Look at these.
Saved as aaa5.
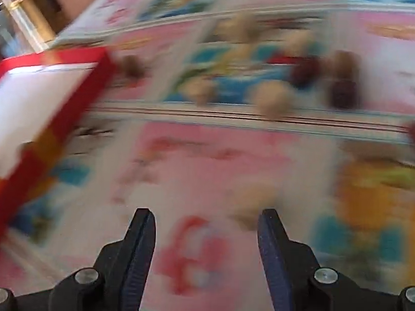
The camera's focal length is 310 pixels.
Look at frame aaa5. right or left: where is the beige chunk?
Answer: right
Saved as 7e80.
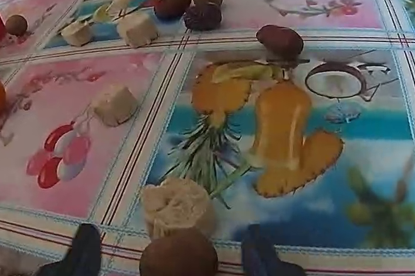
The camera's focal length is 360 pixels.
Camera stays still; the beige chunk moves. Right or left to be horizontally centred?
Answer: right
